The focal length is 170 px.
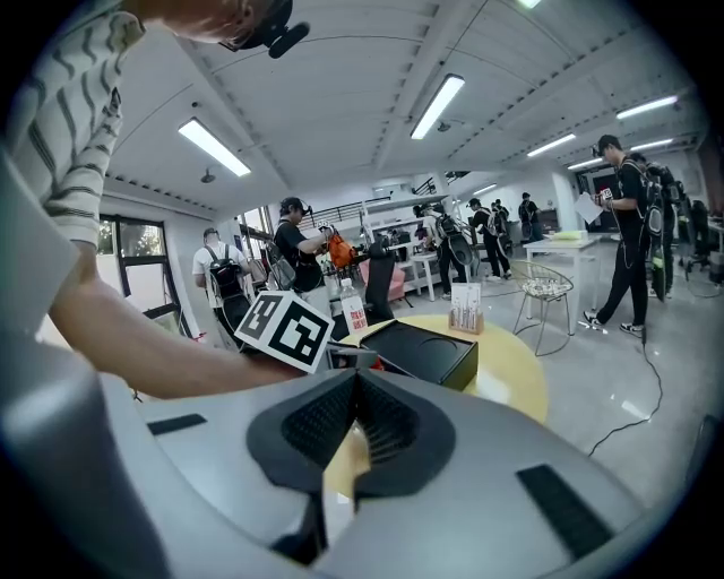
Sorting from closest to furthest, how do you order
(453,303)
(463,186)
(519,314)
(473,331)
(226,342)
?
(473,331) < (453,303) < (519,314) < (226,342) < (463,186)

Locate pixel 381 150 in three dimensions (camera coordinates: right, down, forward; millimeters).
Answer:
(380, -2472, 2623)

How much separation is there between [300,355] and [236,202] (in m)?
4.500

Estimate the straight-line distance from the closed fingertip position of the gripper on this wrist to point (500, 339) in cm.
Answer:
47.1

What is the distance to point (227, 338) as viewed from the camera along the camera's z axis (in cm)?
262.7

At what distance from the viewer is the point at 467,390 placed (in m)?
0.275

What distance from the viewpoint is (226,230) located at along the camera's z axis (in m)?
3.625

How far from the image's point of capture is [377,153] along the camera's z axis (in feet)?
9.305

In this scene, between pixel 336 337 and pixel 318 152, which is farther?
pixel 318 152

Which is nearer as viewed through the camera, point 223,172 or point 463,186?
point 223,172

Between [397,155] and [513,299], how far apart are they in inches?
134.57

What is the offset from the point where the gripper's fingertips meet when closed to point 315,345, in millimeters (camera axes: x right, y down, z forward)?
(-42, 10, 67)

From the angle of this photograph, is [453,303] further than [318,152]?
No

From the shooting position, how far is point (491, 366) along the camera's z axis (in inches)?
12.08

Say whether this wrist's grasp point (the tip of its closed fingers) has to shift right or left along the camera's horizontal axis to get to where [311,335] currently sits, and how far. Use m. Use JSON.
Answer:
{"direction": "left", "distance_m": 0.045}

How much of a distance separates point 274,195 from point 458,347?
4166mm

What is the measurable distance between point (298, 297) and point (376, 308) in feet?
4.278

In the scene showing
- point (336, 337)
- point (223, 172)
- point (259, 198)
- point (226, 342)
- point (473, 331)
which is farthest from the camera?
point (259, 198)

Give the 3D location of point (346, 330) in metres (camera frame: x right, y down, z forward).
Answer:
(-0.114, 0.356, 1.348)

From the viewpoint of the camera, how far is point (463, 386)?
27.7 cm

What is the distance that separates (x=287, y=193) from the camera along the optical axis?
3.268 metres

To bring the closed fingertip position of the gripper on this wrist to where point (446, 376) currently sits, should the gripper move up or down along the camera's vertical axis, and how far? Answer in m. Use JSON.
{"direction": "down", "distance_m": 0.095}

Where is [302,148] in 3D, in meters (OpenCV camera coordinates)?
(-0.938, -2.224, 2.235)

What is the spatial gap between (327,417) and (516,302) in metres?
2.728

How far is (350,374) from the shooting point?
0.317ft

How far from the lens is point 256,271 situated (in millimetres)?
4460

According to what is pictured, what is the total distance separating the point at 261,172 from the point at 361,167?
6.692ft
